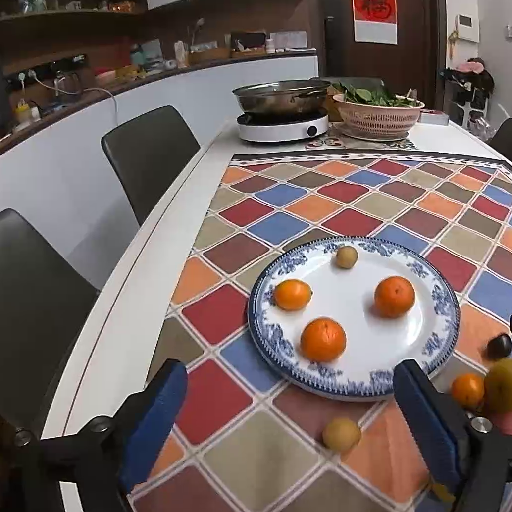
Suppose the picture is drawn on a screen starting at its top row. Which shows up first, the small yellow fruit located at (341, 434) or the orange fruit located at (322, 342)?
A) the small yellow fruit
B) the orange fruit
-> B)
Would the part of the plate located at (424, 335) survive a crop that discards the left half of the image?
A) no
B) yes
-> B)
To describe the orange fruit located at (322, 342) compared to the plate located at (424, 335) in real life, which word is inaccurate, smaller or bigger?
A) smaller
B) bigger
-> B)
